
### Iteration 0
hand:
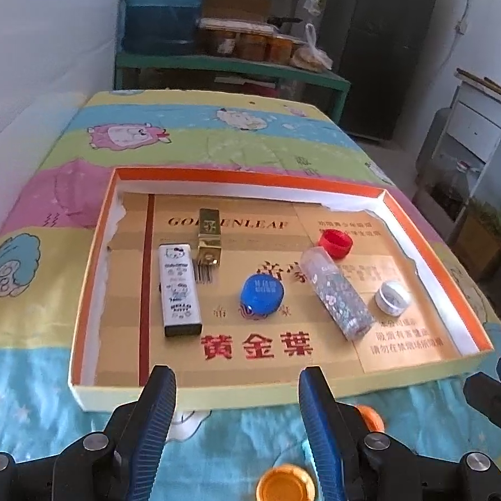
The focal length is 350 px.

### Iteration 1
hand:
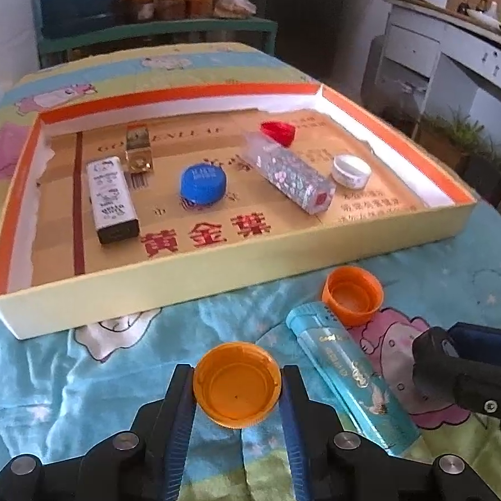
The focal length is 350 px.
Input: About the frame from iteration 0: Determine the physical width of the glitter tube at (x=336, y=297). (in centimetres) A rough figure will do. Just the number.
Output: 3
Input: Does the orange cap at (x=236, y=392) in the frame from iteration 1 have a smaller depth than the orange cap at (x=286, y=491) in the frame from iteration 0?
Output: Yep
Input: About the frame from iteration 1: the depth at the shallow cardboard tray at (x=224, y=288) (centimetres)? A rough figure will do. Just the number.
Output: 17
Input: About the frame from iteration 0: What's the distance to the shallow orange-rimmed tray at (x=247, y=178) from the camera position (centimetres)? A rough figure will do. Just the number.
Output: 34
